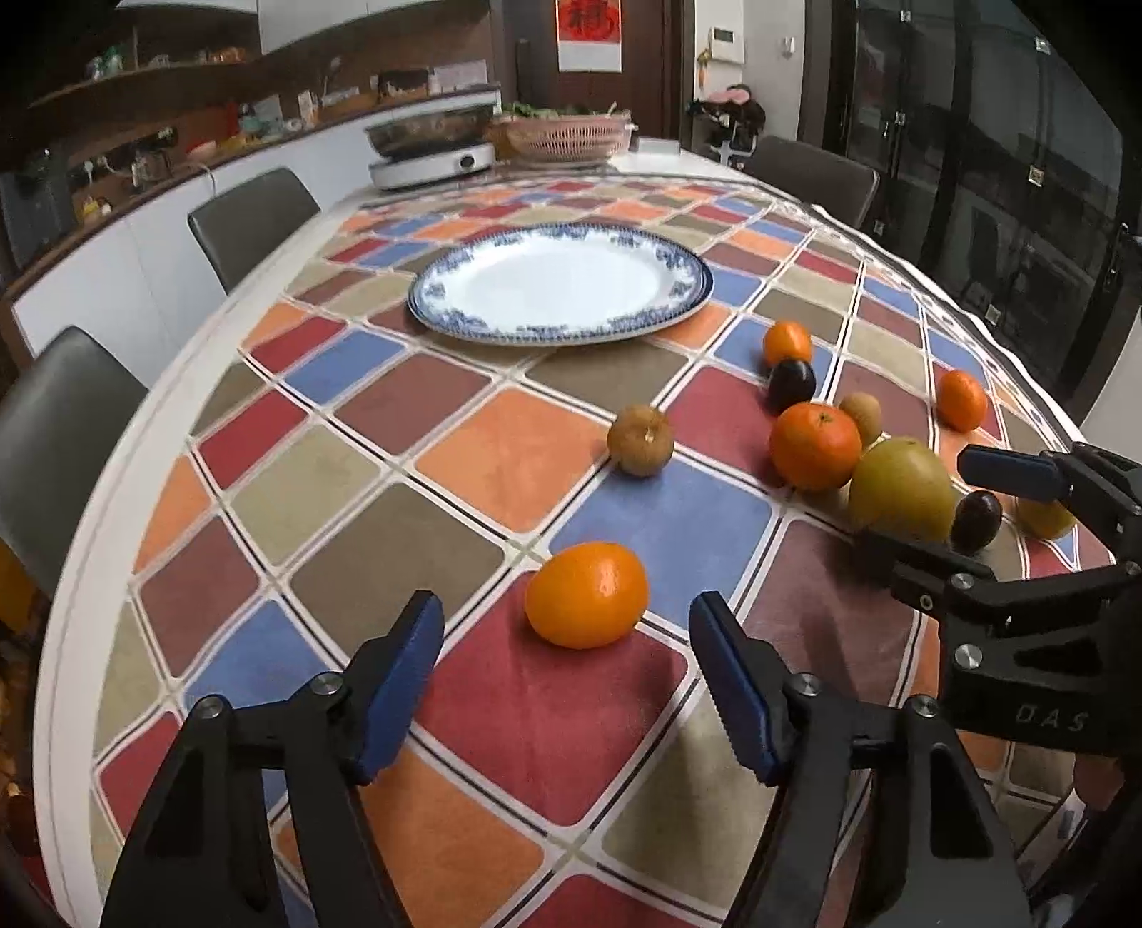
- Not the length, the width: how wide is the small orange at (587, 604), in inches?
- About 1.5 in, judging by the image.
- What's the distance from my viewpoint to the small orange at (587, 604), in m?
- Approximately 0.121 m.
